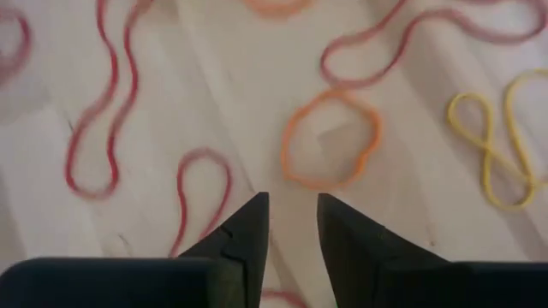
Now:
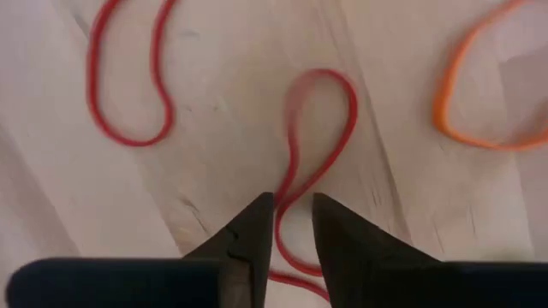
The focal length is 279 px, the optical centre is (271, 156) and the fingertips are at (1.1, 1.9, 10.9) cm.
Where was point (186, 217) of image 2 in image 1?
[119, 248]
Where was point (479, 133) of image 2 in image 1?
[313, 176]
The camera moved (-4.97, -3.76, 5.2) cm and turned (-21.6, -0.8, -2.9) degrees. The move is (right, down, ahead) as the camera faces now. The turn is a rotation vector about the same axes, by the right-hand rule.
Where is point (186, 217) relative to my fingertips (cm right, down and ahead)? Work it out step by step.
Match in image 1: (119, 248)
Lens distortion: small
Without the rotation = (119, 248) rotated by (21.6, 0.8, 2.9) degrees = (129, 132)
Disparity in y = 132 - 217 = -85 px
Pixels from centre = 132 - 156 = -24 px
Depth = (focal length × move down - pixels from centre × move ahead) / disparity = (279 × (-3.76) - (-24) × 5.2) / (-85) = (-1049.04 - (-124.8)) / (-85) = -924.24 / (-85) = 10.9 cm
Right of the camera = (x - centre x) × depth / focal length = (186 - 271) × 10.9 / 279 = -3.3 cm
Down from the camera = (y - centre y) × depth / focal length = (217 - 156) × 10.9 / 279 = 2.4 cm
From the fingertips = (right, down, depth) - fingertips = (-3.3, 2.4, 10.9) - (1.1, 1.9, 10.9) = (-4.4, 0.5, 0.0) cm
Between the fingers? maybe
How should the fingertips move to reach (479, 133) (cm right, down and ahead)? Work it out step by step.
Match in image 1: (313, 176)
Lens distortion: small
Without the rotation = (313, 176) rotated by (21.6, 0.8, 2.9) degrees = (321, 70)
Disparity in x = 321 - 479 = -158 px
Pixels from centre = 321 - 271 = 50 px
Depth = (focal length × move right - pixels from centre × move ahead) / disparity = (279 × (-4.97) - 50 × 5.2) / (-158) = (-1386.63 - 260) / (-158) = -1646.63 / (-158) = 10.4 cm
Right of the camera ≈ 7.9 cm
Down from the camera ≈ -0.9 cm
From the fingertips = (right, down, depth) - fingertips = (7.9, -0.9, 10.4) - (1.1, 1.9, 10.9) = (6.8, -2.8, -0.5) cm
Between the fingers? no
